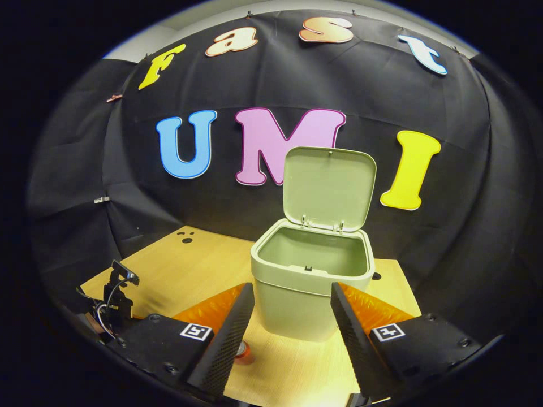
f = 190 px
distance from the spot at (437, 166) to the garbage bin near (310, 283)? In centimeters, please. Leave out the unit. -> 56.2
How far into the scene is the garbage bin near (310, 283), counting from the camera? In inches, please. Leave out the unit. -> 8.6
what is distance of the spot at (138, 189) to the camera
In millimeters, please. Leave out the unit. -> 817
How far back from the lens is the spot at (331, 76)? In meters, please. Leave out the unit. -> 0.404
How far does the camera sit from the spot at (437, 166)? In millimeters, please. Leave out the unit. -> 382
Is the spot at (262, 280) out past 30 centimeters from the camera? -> nope
